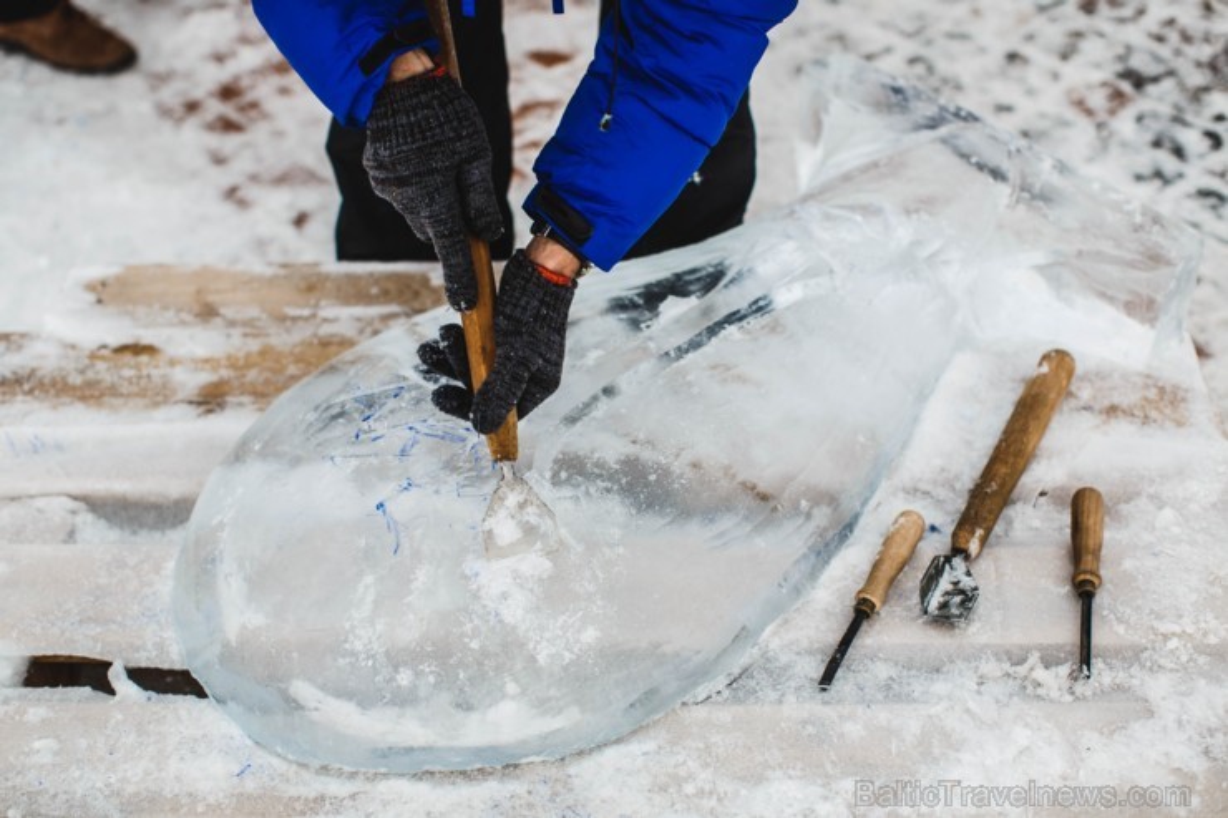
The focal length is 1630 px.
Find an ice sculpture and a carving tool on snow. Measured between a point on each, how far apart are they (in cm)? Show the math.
Ice sculpture: at (648, 452), depth ≈ 142.1 cm
Carving tool on snow: at (994, 490), depth ≈ 144.5 cm
Offset across the image ≈ 31.0 cm
Depth offset = 144.5 - 142.1 = 2.4 cm
Total distance = √(offset across the image² + depth offset²) = √(31.0² + 2.4²) = 31.1 cm
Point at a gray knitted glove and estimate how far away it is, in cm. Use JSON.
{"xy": [435, 171], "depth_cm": 123.6}
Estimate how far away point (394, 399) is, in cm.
146.0
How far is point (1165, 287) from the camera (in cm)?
161.3
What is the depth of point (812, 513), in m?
1.437
